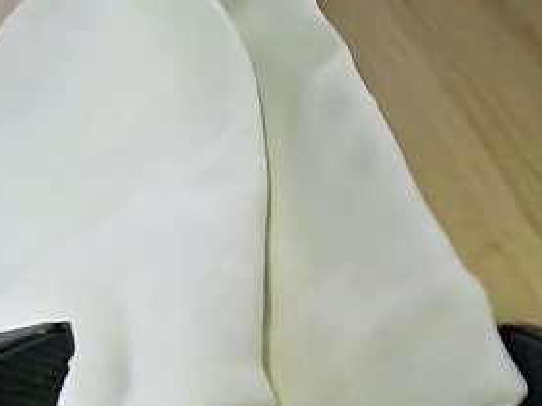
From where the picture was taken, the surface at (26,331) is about 8.9 centimetres away.
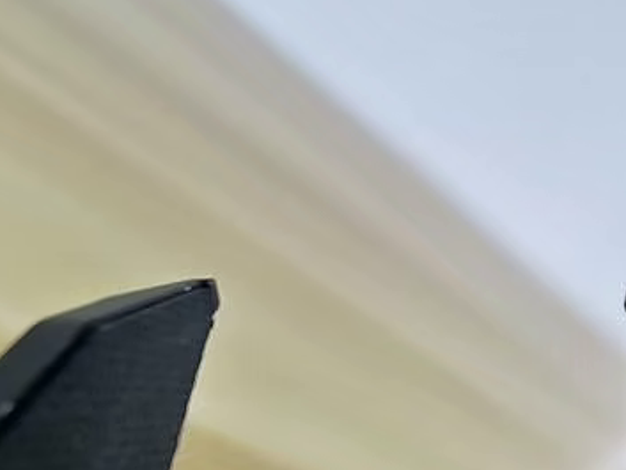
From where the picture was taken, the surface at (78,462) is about 6.7 centimetres away.
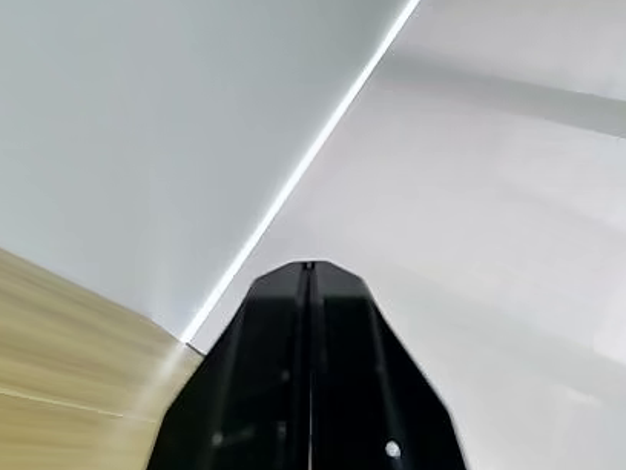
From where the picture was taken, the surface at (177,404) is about 6.4 centimetres away.
